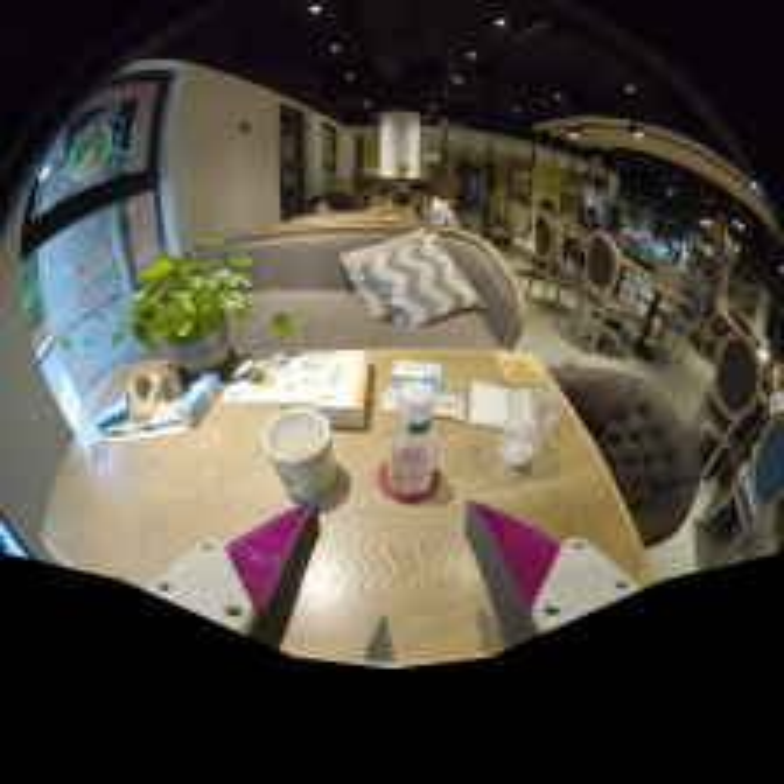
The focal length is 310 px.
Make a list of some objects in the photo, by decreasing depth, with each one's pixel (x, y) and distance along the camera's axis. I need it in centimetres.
- wooden dining chair: [544, 264]; 263.8 cm
- wooden dining chair: [603, 267]; 174.7 cm
- gray sofa: [302, 267]; 139.8 cm
- gray chevron pillow: [418, 281]; 120.4 cm
- yellow card: [516, 365]; 66.1 cm
- white box: [404, 372]; 58.3 cm
- white napkin: [488, 404]; 55.1 cm
- white box: [341, 400]; 47.3 cm
- green potted plant: [187, 302]; 44.7 cm
- white ceramic mug: [299, 446]; 41.0 cm
- clear glass cup: [533, 421]; 37.6 cm
- clear plastic bottle: [414, 446]; 33.9 cm

